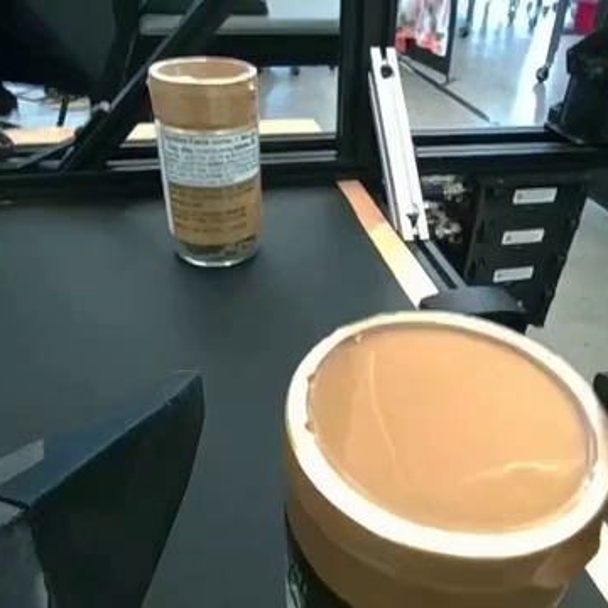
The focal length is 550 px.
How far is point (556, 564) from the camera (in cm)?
7.9
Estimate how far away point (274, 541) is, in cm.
19.4
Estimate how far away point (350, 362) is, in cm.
10.6
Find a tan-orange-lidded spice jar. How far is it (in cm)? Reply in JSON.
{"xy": [203, 86], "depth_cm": 28.2}
